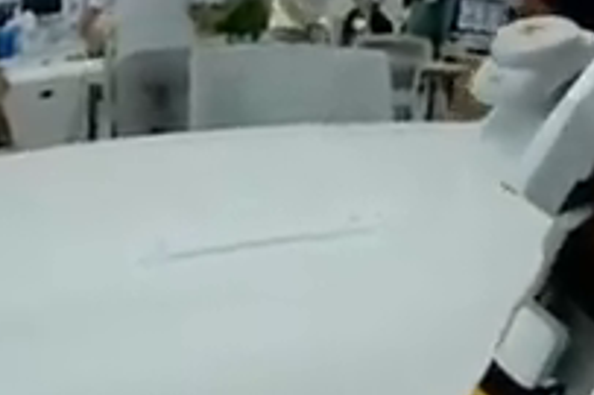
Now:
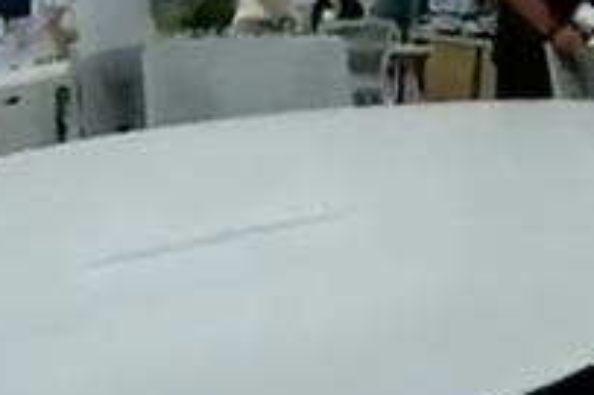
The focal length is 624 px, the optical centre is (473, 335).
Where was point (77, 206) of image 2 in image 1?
[116, 203]
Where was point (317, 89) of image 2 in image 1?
[357, 102]
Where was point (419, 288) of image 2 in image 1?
[459, 305]
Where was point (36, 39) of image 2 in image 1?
[66, 35]
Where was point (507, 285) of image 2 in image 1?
hidden
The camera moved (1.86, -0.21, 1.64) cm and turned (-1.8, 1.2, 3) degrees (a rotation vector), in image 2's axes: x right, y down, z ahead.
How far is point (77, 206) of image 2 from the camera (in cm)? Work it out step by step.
In image 1: (116, 203)
Lens distortion: too large to triangulate
Depth ≈ 65.9 cm
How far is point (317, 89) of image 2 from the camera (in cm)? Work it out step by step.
In image 1: (357, 102)
Lens distortion: too large to triangulate
Depth ≈ 125.5 cm
